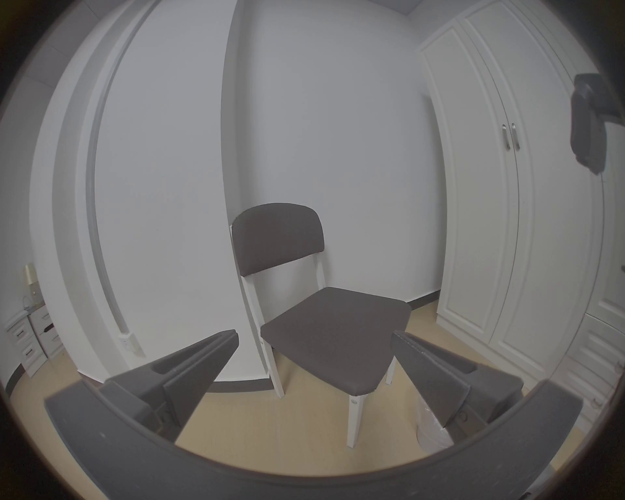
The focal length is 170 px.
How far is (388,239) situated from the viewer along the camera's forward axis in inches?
36.99

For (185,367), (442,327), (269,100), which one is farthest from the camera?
(442,327)

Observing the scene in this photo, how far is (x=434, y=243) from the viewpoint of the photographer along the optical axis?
1.029m

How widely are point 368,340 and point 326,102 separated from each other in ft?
3.498

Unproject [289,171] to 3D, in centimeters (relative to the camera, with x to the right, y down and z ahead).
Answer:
(-10.8, -38.0, 75.7)

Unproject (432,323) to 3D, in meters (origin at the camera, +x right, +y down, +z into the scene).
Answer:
(0.817, 0.492, 0.933)

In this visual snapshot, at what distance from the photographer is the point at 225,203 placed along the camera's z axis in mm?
470

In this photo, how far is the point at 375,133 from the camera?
79.2 centimetres

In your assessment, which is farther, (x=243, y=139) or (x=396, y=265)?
(x=396, y=265)

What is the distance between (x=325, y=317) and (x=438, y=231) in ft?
3.488

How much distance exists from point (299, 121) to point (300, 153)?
17.1 centimetres

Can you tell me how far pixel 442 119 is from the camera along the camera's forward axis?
0.607 m

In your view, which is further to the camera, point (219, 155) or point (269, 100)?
point (269, 100)

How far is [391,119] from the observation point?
789mm

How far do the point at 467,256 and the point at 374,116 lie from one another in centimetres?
91.7

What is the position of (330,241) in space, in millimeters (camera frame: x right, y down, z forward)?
(93, -47, 869)

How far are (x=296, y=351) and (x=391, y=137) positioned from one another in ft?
3.709

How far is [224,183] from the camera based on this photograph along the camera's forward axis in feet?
1.523

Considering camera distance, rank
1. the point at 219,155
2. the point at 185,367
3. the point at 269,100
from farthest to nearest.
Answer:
the point at 269,100 → the point at 219,155 → the point at 185,367

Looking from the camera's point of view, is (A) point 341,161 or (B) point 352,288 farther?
(B) point 352,288

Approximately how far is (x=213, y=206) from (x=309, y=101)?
2.401ft

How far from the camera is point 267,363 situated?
542 millimetres

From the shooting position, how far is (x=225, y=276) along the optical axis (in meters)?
0.512
